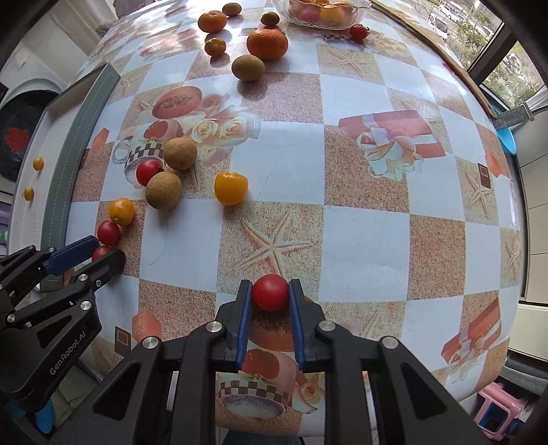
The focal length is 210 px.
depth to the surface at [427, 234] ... 0.123 m.
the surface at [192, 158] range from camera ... 0.132 m.
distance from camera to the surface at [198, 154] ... 0.144 m.
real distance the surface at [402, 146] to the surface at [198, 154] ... 0.160 m.
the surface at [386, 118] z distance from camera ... 0.136 m.
